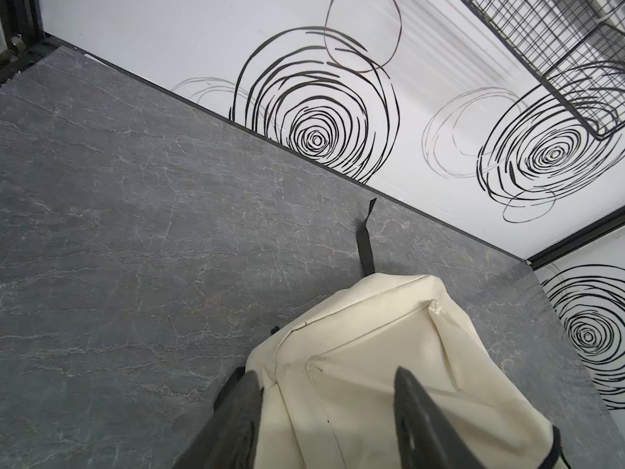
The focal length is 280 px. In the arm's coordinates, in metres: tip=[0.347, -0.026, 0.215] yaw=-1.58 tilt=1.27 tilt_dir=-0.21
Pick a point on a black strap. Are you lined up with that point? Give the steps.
Black strap: pixel (364, 242)
Where the gripper would land if it went straight down: (192, 448)
Gap right in the picture ≈ 0.196 m
Gap up in the picture ≈ 0.274 m
Picture right, in the arm's axes = (cos(yaw), sin(yaw)) = (cos(-1.58), sin(-1.58)) = (-0.009, -1.000)
Picture up, in the arm's axes = (-sin(yaw), cos(yaw)) = (1.000, -0.009)
Move = gap right · picture right + gap up · picture up = 0.196 · (-0.009, -1.000) + 0.274 · (1.000, -0.009) = (0.272, -0.198) m
New position = tip + move = (0.347, -0.026) + (0.272, -0.198) = (0.619, -0.224) m
Distance to move = √(0.272² + (-0.198)²) = 0.336 m
Lined up (within 0.02 m)? 0.336 ≥ 0.02, so no
